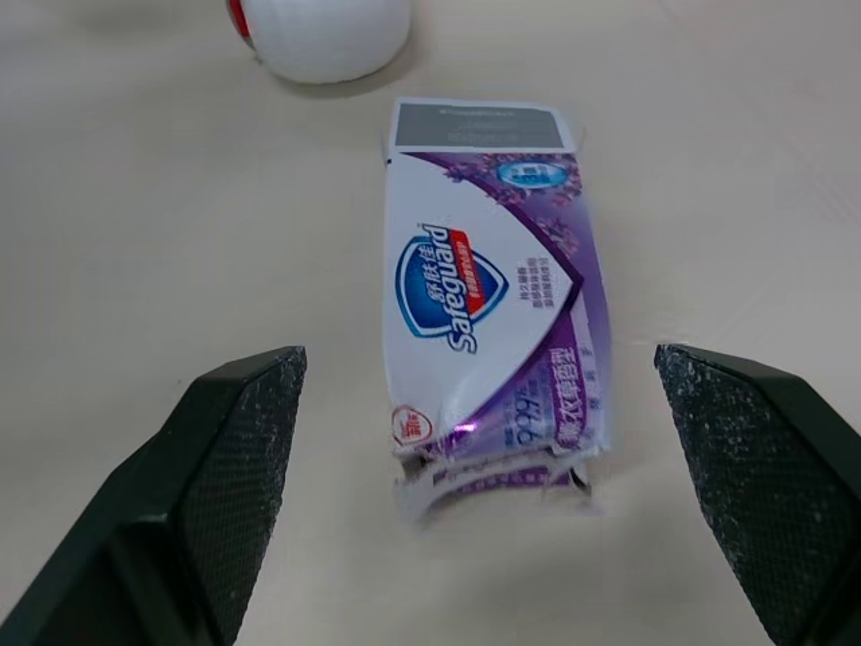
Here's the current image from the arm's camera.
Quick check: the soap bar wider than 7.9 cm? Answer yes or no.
No.
